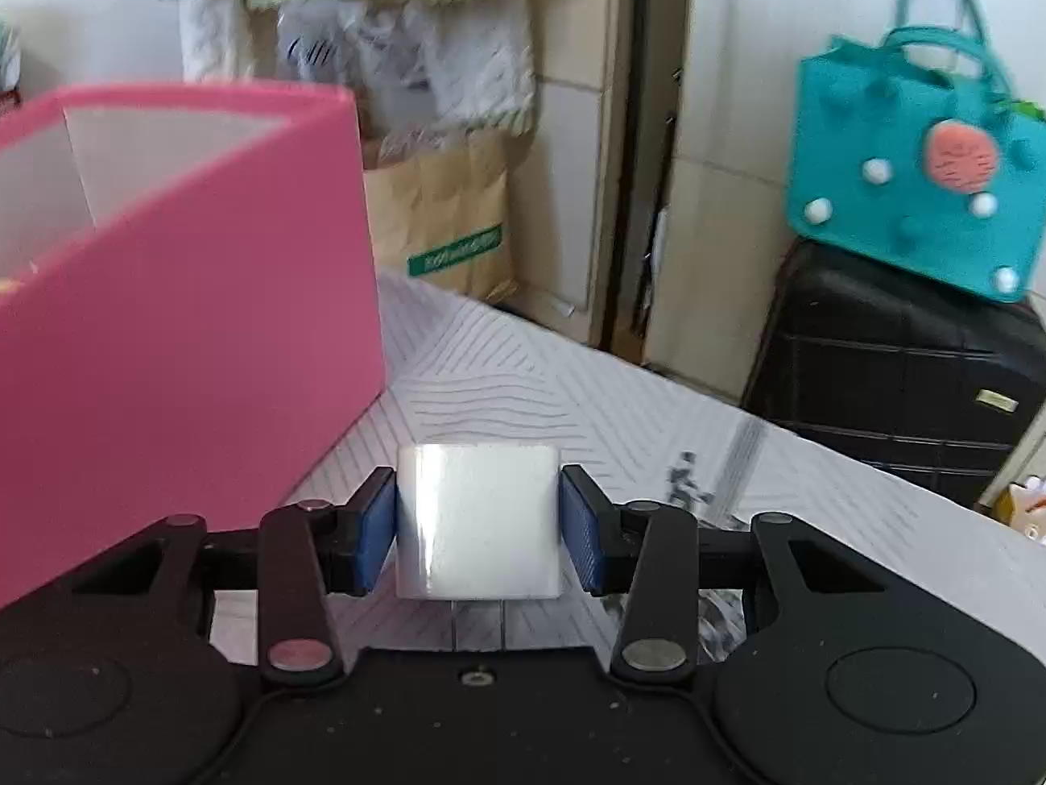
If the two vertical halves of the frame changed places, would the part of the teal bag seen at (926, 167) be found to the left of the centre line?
yes
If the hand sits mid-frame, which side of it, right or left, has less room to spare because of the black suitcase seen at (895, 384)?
right
